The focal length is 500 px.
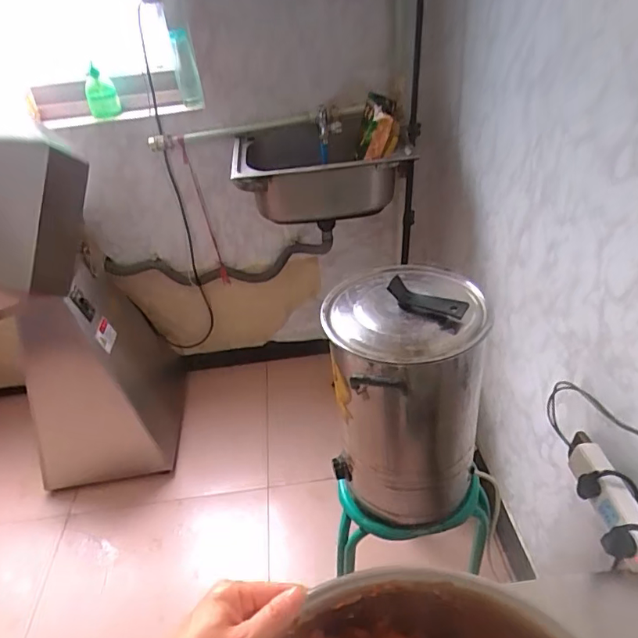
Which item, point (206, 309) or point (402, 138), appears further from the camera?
point (206, 309)

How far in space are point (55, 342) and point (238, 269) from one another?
28.22 inches

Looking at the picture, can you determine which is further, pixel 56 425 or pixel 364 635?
pixel 56 425

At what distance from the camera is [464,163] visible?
1.281 metres

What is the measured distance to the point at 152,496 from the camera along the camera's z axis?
155.6 cm

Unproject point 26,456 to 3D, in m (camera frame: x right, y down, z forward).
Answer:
(-0.997, 0.470, 1.705)

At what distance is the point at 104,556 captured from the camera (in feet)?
4.792

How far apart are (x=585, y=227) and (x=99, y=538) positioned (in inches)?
59.79

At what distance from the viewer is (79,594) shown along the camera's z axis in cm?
141.1

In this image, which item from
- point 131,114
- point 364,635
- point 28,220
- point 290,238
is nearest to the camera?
point 364,635

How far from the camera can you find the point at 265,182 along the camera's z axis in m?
1.221

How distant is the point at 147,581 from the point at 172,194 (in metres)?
1.158

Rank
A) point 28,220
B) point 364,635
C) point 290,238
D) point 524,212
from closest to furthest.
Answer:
point 364,635 < point 28,220 < point 524,212 < point 290,238

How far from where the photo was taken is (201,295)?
185.0 cm

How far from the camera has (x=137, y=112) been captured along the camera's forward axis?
1.429 meters

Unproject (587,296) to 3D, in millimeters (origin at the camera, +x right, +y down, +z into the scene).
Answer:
(421, -35, 786)

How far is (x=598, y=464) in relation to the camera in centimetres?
71.1

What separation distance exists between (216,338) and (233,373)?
0.521 ft

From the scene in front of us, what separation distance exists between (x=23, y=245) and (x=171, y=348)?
1.132 m

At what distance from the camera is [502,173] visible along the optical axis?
3.376 feet

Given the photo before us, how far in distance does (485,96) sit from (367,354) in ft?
2.142

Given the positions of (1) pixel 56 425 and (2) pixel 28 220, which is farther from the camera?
(1) pixel 56 425

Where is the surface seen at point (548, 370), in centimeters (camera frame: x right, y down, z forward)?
(44.5, 10.1, 97.0)
